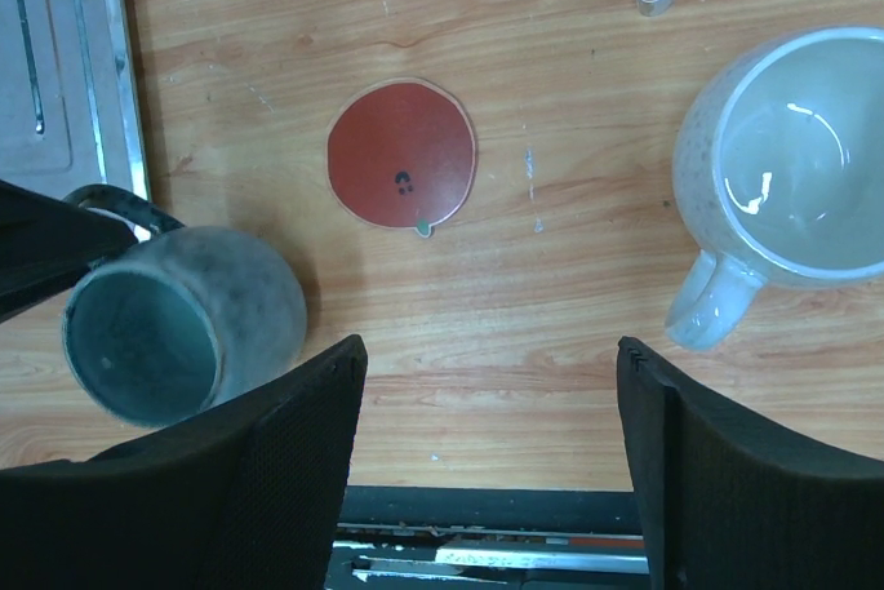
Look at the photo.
Relative to the gripper, is the off-white mug at <829, 163> positioned on the left or the right in this image?
A: right
B: left
A
Left or right: which way does the off-white mug at <829, 163> travel to reach the red coaster at <400, 145> in this shot?
A: right
B: left
B
Horizontal direction for moving the grey mug at <187, 331> to the off-white mug at <829, 163>? (left/right)
A: right
B: left
A
On screen, must the grey mug at <187, 331> move down or up to reach the red coaster at <400, 145>?
A: up
B: down
A
The grey mug at <187, 331> won't move. To reach it, does the off-white mug at <829, 163> go up or down in the image?
A: down
B: up
A
